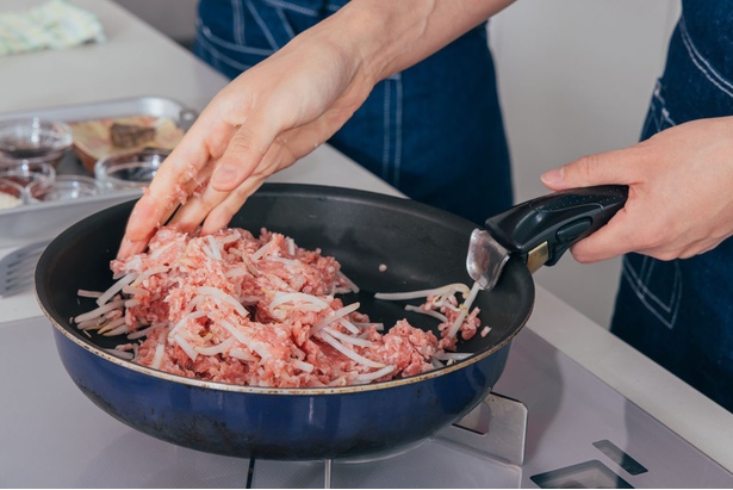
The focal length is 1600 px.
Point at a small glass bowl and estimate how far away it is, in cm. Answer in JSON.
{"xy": [129, 168], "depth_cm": 116.9}
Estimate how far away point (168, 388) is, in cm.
79.1
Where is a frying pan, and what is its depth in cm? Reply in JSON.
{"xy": [298, 413], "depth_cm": 79.2}
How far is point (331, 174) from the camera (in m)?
1.20
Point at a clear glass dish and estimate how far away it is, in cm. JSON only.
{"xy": [66, 188], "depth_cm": 115.5}
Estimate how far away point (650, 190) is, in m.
0.92
